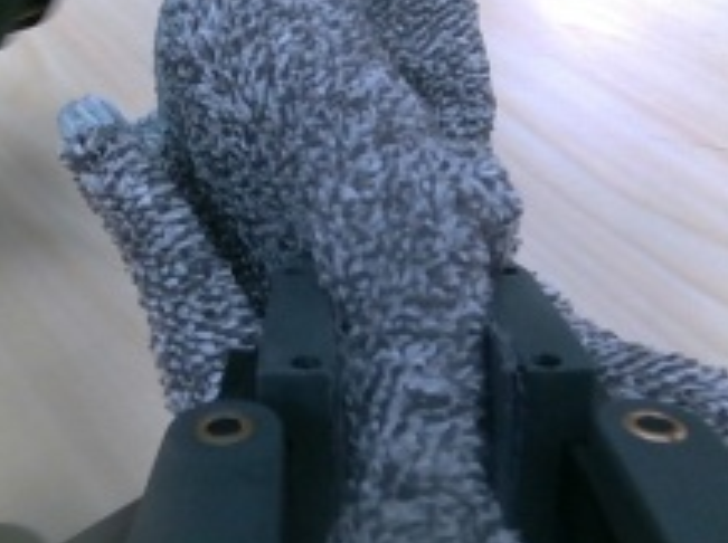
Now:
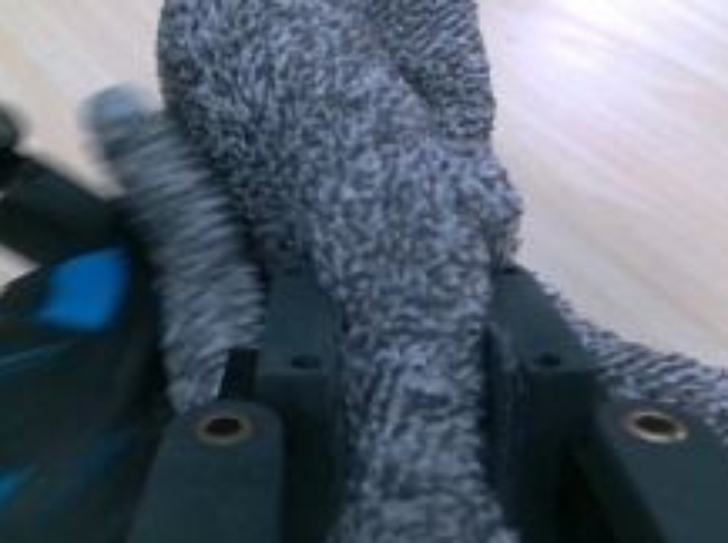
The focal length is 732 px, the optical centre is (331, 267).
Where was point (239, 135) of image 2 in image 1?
moved
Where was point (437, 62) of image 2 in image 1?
moved
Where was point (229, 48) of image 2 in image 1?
moved
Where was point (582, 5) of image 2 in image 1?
out of view
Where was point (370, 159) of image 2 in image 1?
moved
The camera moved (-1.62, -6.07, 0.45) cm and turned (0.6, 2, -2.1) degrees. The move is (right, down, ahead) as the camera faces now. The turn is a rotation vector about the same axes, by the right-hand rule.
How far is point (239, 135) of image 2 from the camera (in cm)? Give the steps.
In image 1: it moved, so can't triangulate
Estimated depth ~ 10.5 cm
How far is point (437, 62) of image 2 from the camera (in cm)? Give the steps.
In image 1: it moved, so can't triangulate
Estimated depth ~ 11.8 cm
